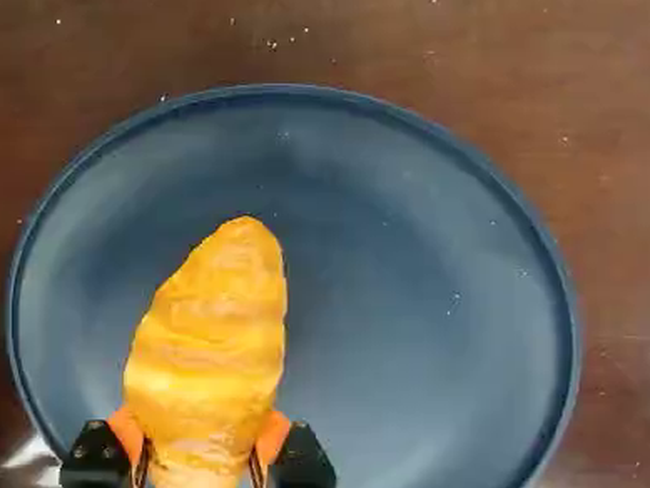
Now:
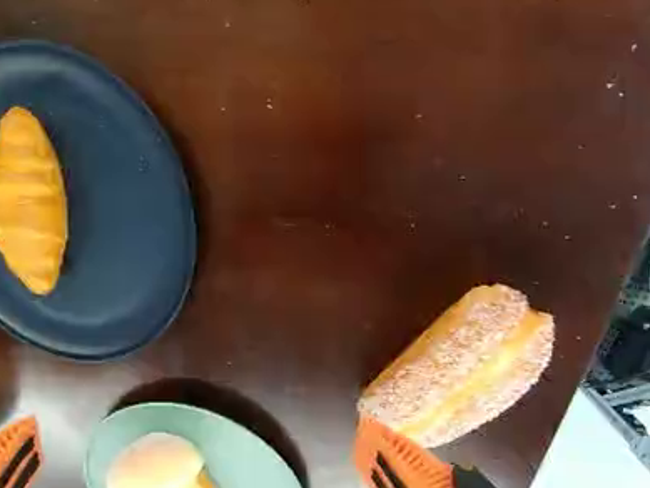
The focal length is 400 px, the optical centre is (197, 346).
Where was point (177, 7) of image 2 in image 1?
[636, 29]
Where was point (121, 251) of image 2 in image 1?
[369, 434]
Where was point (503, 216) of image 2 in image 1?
out of view
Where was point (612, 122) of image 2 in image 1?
out of view
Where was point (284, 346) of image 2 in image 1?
out of view
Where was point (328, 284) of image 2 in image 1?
out of view
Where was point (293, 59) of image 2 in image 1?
out of view
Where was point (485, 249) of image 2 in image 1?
out of view
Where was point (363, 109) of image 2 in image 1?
out of view
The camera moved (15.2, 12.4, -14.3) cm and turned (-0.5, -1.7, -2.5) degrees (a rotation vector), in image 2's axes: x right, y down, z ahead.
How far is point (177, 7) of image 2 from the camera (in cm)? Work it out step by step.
In image 1: (636, 29)
Lens distortion: too large to triangulate
Depth by eye ≈ 25.1 cm
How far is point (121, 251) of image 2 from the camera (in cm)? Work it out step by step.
In image 1: (369, 434)
Lens distortion: small
With the camera's turn undone = (369, 434) rotated by (0.5, 1.7, 2.5) degrees = (379, 439)
Parallax in x = 379 − 121 = 258 px
Pixels from centre = 379 − 197 = 182 px
Depth = (focal length × move right − pixels from centre × move ahead) / parallax = (400 × 15.2 − 182 × (-14.3)) / 258 = (6080 − (-2602.6)) / 258 = 8682.6 / 258 = 33.7 cm
